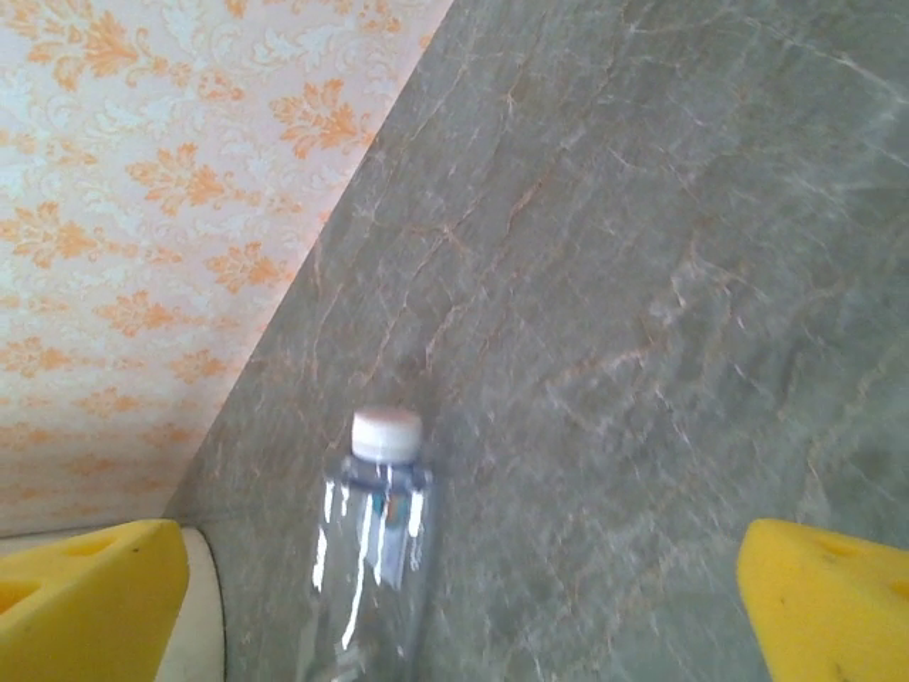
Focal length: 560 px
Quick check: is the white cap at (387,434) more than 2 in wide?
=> no
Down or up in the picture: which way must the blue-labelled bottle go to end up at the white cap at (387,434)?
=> up
